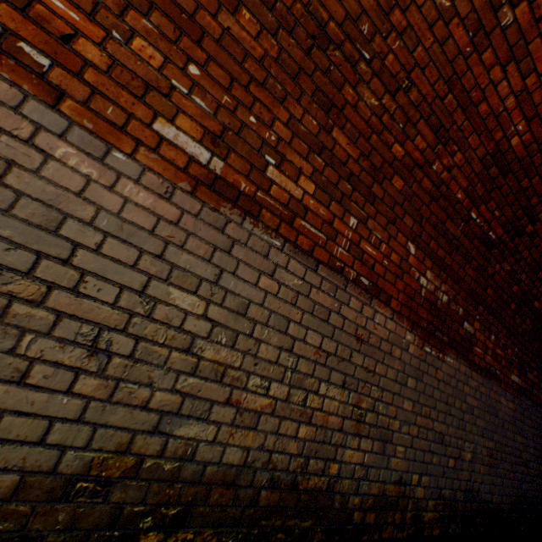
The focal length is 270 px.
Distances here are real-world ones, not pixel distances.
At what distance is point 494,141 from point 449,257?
3.67 feet

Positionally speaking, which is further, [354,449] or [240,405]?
[354,449]

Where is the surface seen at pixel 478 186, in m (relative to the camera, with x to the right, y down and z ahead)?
(2.05, -0.83, 2.68)

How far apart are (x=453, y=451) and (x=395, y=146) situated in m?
2.99

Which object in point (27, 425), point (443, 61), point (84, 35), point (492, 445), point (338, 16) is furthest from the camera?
point (492, 445)

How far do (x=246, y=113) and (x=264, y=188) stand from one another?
1.45 ft

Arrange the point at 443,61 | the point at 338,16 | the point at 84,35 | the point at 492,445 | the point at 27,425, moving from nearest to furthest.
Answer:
1. the point at 27,425
2. the point at 84,35
3. the point at 338,16
4. the point at 443,61
5. the point at 492,445

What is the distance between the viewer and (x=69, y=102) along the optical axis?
1144 mm

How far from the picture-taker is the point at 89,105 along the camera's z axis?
3.88ft

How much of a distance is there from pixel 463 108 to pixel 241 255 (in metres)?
2.30

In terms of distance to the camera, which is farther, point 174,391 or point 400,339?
point 400,339

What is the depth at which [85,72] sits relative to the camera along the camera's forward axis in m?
1.18

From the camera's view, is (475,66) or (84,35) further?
(475,66)

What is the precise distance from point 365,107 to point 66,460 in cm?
263

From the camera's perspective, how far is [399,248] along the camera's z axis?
2379mm

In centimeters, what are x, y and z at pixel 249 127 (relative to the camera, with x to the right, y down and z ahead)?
(-13, -85, 160)

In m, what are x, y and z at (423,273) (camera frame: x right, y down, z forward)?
(1.46, 0.02, 2.59)

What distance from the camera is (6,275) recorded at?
100 centimetres

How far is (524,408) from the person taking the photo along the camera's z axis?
394 cm

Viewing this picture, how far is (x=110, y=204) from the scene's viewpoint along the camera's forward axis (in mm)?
1205

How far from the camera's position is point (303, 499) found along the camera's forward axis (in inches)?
65.5

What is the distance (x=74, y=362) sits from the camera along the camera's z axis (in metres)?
1.09

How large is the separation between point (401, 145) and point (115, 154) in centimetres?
209
